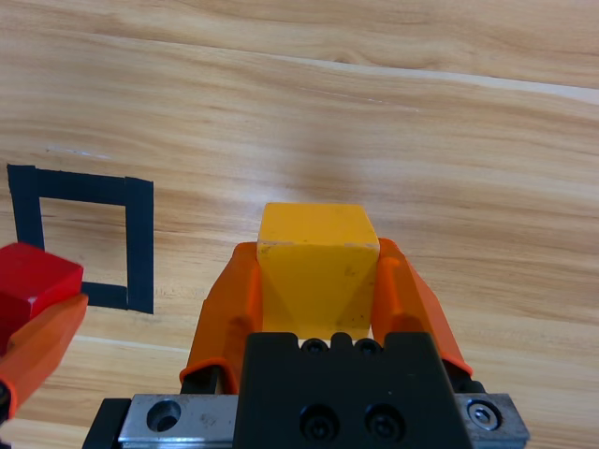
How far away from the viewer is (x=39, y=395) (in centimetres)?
30.7

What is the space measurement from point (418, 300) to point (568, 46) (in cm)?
21.0

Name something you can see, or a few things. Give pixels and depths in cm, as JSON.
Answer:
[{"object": "red cube", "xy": [33, 281], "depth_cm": 18.2}, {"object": "yellow cube", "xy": [318, 267], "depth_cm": 12.7}]

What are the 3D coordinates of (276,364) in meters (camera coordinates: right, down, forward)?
(-0.005, 0.027, 0.075)

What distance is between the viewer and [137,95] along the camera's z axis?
0.233 metres

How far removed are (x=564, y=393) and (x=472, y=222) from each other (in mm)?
166

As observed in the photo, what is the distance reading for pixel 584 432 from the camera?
11.60 inches

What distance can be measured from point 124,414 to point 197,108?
0.198 metres

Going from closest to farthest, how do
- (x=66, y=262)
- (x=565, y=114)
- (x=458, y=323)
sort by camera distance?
(x=66, y=262) < (x=565, y=114) < (x=458, y=323)

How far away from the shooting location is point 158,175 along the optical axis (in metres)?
0.247

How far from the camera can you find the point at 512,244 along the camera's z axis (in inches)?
9.89

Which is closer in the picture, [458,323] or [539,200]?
[539,200]

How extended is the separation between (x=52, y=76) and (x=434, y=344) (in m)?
0.271

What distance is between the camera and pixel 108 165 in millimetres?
247

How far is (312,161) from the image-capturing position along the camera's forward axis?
240 millimetres

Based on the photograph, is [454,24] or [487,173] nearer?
[454,24]

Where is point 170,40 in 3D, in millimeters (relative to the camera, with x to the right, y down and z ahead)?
(-79, -117, 222)

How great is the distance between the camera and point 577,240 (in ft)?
0.815
